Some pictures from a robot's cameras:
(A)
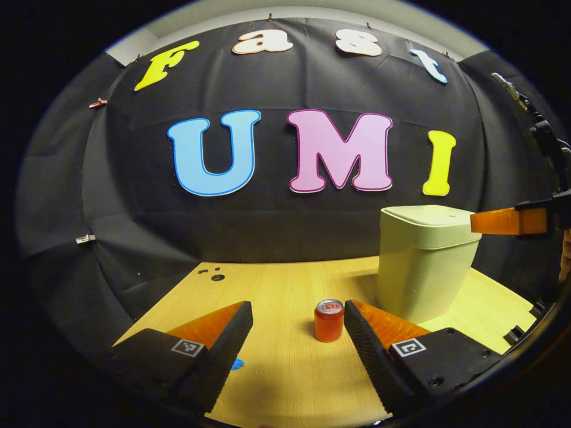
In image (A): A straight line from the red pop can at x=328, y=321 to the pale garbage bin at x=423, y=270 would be 20 centimetres long.
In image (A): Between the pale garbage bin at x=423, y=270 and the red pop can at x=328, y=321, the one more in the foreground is the pale garbage bin.
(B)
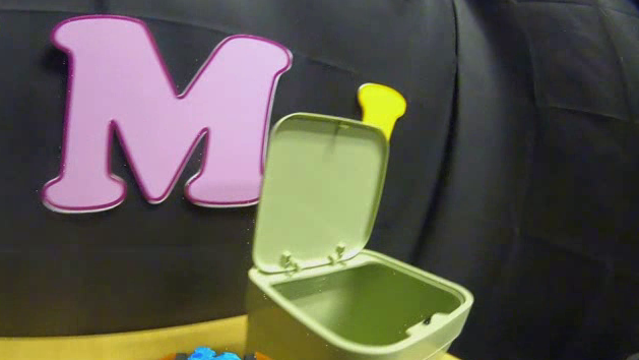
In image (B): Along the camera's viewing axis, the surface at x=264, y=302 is 31 centimetres out.
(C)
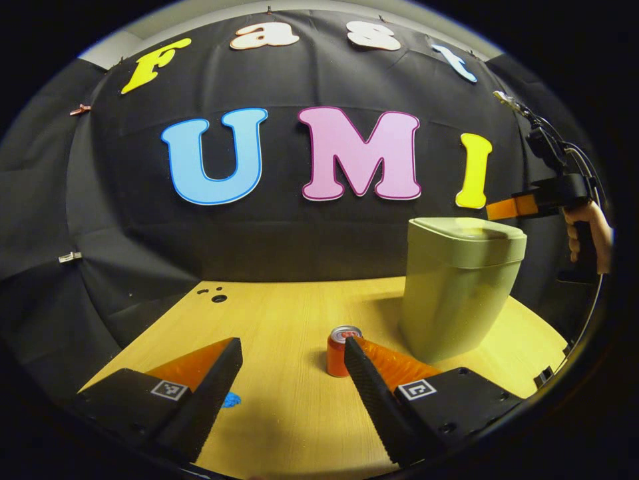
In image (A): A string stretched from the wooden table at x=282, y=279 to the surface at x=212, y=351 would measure 58 centimetres.
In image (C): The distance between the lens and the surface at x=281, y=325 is 49 centimetres.
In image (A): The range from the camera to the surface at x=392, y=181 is 58 centimetres.
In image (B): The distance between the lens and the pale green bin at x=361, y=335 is 46 centimetres.
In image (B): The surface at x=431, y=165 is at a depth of 89 centimetres.
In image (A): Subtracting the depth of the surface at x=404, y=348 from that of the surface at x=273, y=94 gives 46 centimetres.
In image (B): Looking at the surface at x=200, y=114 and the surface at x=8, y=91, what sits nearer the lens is the surface at x=8, y=91.
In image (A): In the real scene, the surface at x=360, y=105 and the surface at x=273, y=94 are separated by 30 centimetres, point to point.
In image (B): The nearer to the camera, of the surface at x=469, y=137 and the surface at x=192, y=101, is the surface at x=192, y=101.
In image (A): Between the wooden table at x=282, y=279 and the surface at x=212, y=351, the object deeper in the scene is the wooden table at x=282, y=279.
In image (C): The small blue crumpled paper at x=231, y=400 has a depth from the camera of 24 centimetres.
